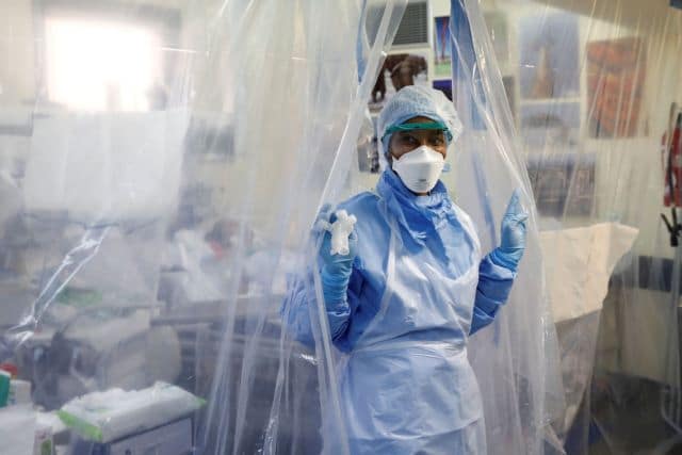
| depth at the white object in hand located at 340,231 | 2.3 m |
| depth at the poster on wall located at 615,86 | 3.6 m |
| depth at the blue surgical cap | 2.6 m |
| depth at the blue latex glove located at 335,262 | 2.4 m |
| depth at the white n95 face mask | 2.5 m |
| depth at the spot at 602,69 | 3.5 m |
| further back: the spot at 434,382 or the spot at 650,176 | the spot at 650,176 |
